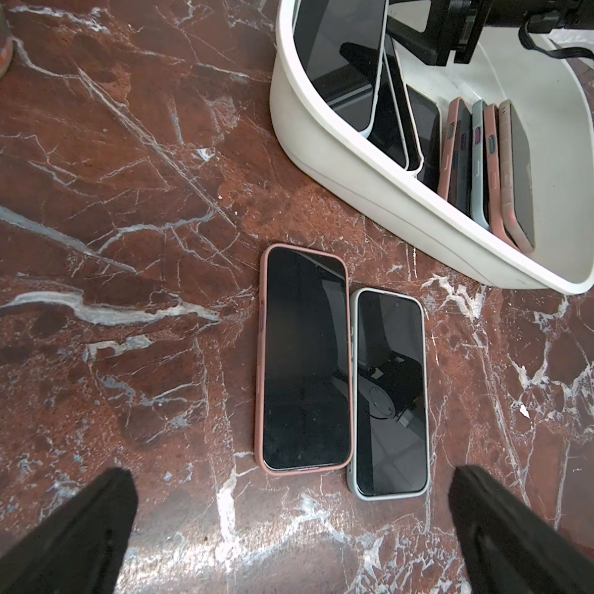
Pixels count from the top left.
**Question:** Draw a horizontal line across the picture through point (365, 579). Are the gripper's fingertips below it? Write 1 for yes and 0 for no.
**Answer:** 0

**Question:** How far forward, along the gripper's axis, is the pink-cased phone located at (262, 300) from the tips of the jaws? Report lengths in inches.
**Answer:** Approximately 5.8 in

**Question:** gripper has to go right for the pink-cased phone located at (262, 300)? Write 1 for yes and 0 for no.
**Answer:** 0

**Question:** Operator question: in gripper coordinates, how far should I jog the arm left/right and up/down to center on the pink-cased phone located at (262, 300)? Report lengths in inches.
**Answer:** 0.8 in left / 0.8 in down

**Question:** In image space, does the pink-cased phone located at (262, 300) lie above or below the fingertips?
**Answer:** Above

